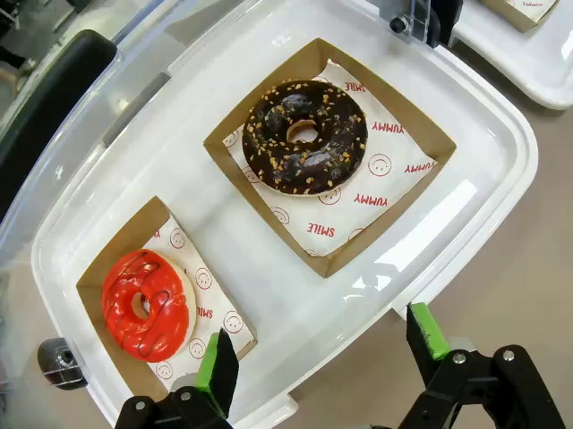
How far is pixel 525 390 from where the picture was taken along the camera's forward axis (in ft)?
0.204

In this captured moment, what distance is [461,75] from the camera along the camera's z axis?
0.215 meters

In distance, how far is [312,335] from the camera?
23.2cm

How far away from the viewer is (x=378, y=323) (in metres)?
0.230

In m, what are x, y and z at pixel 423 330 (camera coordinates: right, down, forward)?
(0.050, 0.040, 0.105)

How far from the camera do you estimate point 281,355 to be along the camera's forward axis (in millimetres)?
235

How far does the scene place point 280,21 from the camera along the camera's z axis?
279mm

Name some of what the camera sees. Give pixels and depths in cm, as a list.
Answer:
- red donut [144,304]: 24.8 cm

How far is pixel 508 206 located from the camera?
195 millimetres

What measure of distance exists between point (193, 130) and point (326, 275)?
17.5cm

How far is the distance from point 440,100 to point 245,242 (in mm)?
197

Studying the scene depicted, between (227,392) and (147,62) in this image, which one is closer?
(227,392)

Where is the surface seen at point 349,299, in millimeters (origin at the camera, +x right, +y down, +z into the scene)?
(47, 60, 230)

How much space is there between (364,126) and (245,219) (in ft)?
0.385

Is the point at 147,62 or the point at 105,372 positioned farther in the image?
the point at 147,62

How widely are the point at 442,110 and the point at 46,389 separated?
545 millimetres

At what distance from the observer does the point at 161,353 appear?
0.765 ft

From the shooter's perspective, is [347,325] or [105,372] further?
[105,372]
